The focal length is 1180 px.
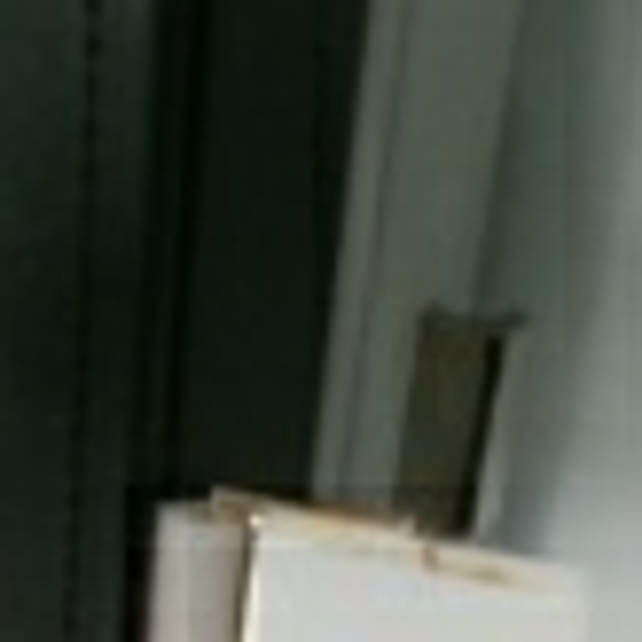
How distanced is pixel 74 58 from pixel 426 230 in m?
0.080

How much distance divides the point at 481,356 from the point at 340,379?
3.4cm

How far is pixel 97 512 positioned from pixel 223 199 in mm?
32

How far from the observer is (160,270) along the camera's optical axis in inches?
4.18

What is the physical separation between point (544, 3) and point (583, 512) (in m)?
0.092

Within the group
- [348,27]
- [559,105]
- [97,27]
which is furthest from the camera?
[559,105]

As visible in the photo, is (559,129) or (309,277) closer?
(309,277)

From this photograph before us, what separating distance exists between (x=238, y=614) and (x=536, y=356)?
0.110 m

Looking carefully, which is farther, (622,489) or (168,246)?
(622,489)

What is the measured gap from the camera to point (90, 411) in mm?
110

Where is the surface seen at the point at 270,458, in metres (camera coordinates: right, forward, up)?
(-0.006, 0.138, -0.016)

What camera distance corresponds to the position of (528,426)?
219mm

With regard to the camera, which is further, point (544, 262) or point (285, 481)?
point (544, 262)

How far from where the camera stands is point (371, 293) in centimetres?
15.6

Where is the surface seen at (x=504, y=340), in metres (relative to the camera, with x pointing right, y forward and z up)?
(0.028, 0.177, -0.003)

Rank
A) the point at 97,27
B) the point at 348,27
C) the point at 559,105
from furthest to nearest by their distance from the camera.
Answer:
the point at 559,105 → the point at 348,27 → the point at 97,27

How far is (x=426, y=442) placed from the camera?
0.186 meters

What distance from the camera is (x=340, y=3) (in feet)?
0.408

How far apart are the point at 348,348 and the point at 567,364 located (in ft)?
0.236

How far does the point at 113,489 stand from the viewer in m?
0.112

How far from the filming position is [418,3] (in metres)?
0.145

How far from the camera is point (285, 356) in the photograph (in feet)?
0.440

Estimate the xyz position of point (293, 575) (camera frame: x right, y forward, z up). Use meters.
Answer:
(-0.002, 0.109, -0.023)
